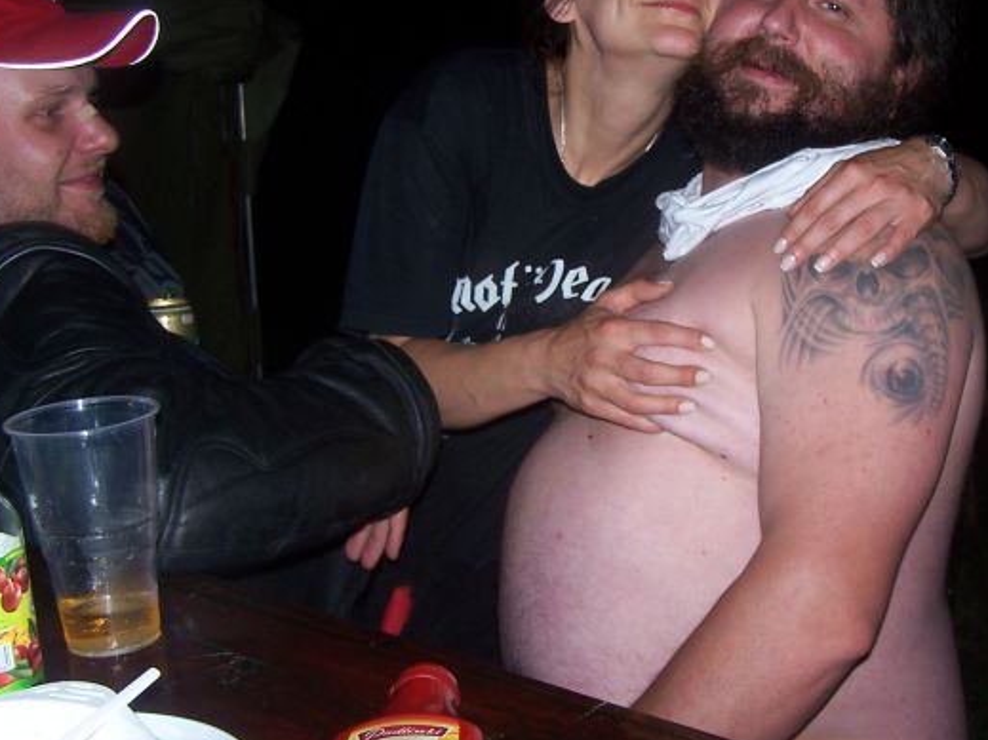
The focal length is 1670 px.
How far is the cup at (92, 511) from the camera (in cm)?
107.7
